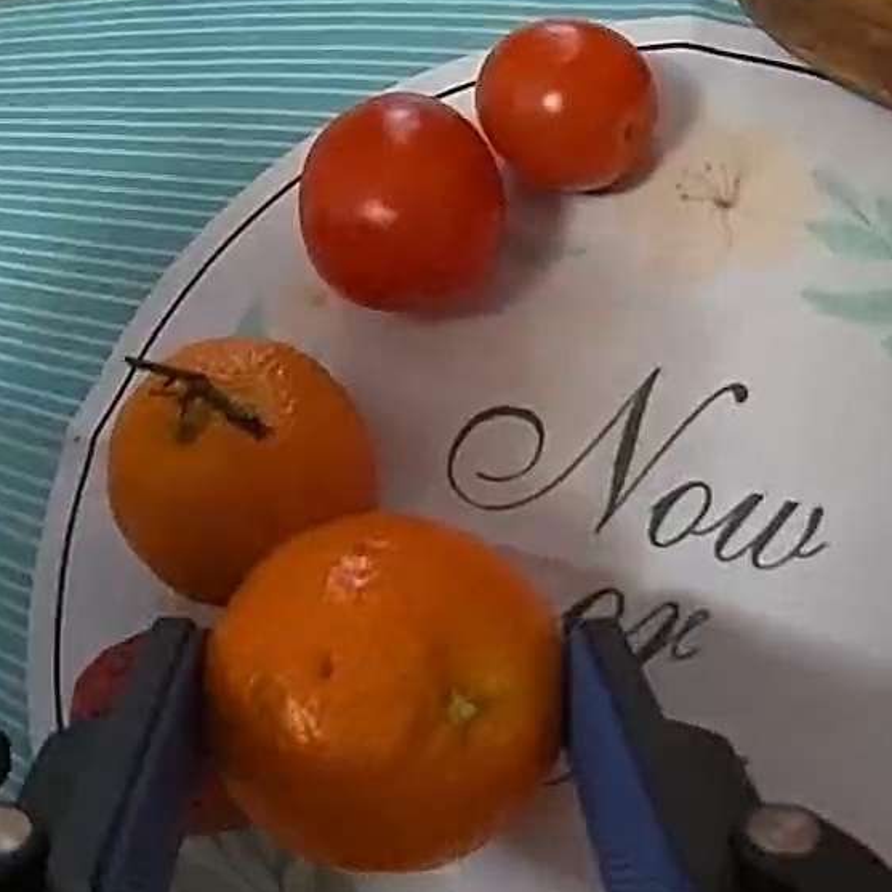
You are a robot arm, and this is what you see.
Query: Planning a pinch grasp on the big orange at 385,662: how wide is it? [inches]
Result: 1.6 inches
